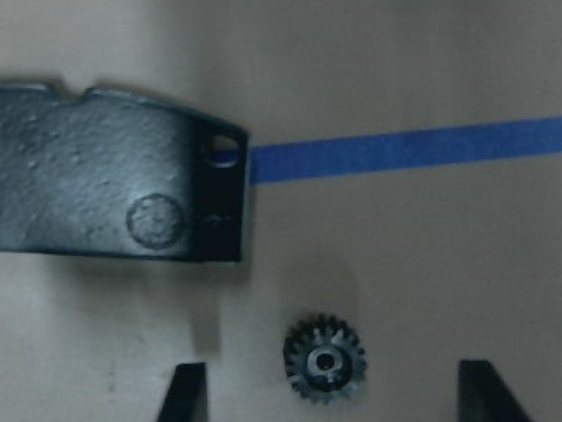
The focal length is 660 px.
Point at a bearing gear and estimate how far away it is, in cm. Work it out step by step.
Pixel: (322, 351)
Edge pixels: (310, 318), (337, 398)
Apparent size = √((337 - 310)² + (398 - 318)²) = 84 px
Physical size ≈ 2.2 cm
Distance = focal length × physical size / apparent size = 660 × 2.2 / 84 = 17.3 cm
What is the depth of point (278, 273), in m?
0.179
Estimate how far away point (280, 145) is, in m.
0.175
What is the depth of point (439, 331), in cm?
18.5
